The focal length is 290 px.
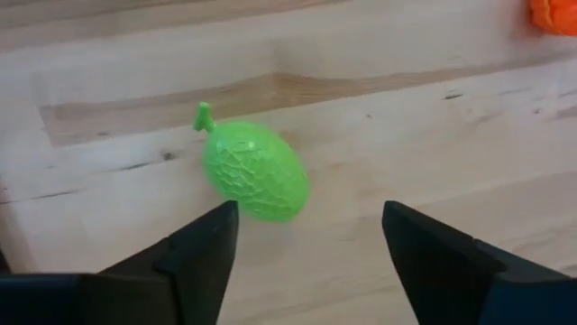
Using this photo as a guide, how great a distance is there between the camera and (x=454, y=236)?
0.252 feet

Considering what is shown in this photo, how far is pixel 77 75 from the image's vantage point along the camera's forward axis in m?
0.176

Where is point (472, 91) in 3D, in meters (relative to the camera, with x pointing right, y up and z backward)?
(0.135, 0.055, -0.215)

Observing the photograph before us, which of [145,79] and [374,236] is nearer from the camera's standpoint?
[145,79]

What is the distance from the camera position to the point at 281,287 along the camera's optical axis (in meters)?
0.229

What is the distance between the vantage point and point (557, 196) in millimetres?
248

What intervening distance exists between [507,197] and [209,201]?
240mm

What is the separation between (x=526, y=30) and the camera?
210 millimetres

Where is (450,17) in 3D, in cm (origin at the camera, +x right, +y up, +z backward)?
(11.1, 10.2, -20.0)

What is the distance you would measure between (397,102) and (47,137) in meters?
0.232

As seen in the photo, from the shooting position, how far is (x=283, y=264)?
0.224 meters

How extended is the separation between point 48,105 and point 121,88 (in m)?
0.045

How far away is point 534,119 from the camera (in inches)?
8.98

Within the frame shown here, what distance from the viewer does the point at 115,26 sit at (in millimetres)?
173

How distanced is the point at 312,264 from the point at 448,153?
0.136m

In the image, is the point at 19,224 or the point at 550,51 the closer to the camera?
the point at 19,224

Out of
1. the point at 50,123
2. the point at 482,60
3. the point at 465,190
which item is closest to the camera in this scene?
the point at 50,123

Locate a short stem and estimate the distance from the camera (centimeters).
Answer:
(204, 117), 18.8 centimeters
